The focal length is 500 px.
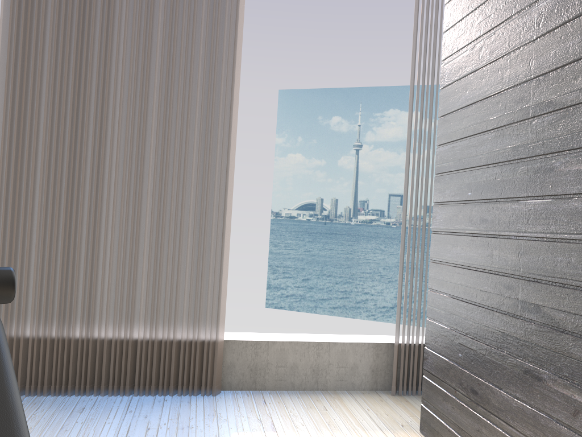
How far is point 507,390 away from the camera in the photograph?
1635 mm

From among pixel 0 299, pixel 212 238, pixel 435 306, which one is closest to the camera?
pixel 0 299

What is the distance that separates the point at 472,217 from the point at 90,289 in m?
1.76

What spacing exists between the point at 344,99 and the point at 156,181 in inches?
1228

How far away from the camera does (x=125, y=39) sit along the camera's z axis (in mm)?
2436

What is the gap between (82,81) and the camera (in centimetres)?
240

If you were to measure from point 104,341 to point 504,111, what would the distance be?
2014 millimetres

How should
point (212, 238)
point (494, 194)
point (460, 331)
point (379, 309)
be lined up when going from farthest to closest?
point (379, 309) → point (212, 238) → point (460, 331) → point (494, 194)

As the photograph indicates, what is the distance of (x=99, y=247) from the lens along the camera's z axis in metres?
2.43

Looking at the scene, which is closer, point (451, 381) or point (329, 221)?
point (451, 381)

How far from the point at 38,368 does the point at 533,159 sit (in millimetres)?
2299

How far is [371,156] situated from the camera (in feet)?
104

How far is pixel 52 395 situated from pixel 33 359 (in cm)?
19

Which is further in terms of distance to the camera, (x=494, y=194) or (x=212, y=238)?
(x=212, y=238)

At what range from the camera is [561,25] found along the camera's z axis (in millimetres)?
1495

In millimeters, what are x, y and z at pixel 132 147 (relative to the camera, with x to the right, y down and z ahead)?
(-770, -343, 2445)

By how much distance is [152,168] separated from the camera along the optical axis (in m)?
2.47

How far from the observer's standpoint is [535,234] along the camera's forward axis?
154cm

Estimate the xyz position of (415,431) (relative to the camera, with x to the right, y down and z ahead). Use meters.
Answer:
(0.55, 0.94, 2.24)

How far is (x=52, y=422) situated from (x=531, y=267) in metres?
1.94

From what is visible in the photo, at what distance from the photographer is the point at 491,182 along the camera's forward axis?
180 cm

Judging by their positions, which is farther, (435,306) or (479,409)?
(435,306)

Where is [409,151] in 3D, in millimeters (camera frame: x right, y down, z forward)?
(638, -360, 2714)
